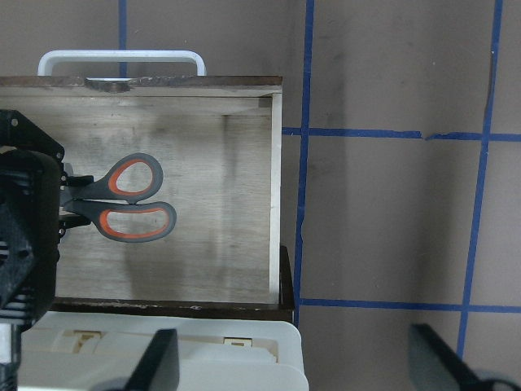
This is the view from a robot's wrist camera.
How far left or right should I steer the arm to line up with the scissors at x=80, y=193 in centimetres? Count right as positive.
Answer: -17.8
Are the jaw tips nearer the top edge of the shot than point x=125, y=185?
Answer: no
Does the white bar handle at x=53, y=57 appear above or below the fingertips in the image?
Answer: above
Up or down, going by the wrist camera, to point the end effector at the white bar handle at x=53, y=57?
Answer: up
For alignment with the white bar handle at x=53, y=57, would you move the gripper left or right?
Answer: left
